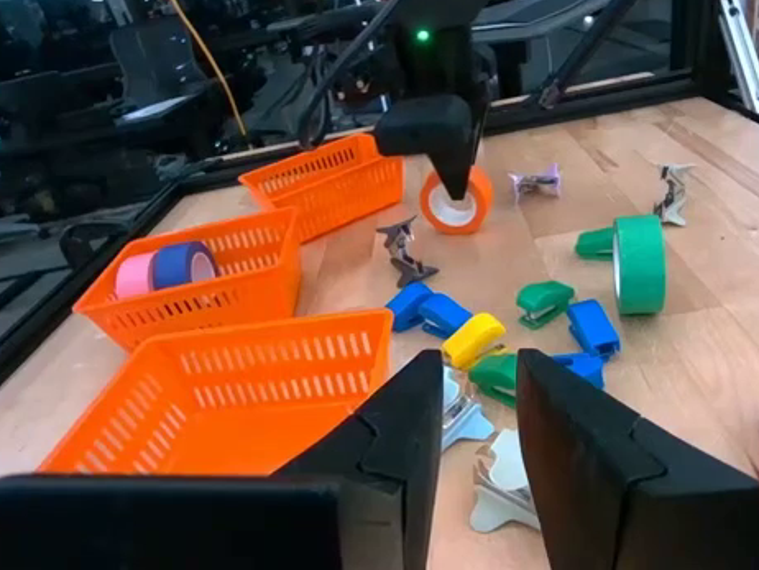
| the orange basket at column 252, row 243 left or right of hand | left |
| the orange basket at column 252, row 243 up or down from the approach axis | down |
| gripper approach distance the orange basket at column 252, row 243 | 0.348 m |
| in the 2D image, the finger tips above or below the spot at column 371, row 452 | above |
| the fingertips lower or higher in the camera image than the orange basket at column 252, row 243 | lower |
